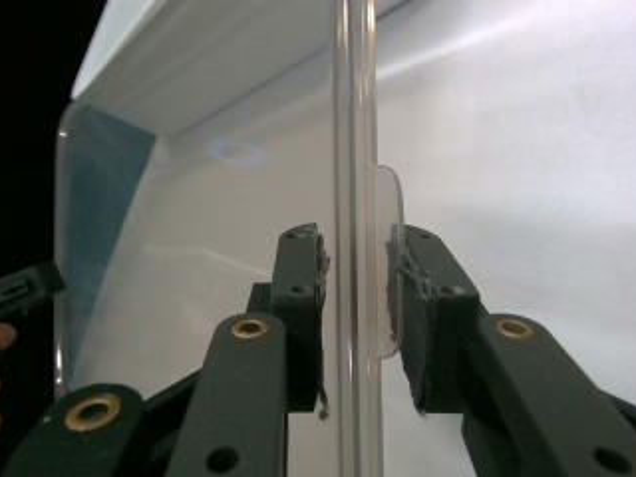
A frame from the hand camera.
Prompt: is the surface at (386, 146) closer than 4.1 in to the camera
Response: No.

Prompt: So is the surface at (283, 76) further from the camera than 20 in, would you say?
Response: No.

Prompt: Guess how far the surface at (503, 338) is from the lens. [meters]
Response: It's about 0.068 m away.

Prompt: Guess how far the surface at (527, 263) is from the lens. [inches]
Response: It's roughly 4.4 in from the lens.

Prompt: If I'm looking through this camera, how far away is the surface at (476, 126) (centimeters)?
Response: Depth: 13.8 cm.

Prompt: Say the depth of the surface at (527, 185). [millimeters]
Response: Estimated at 119 mm.

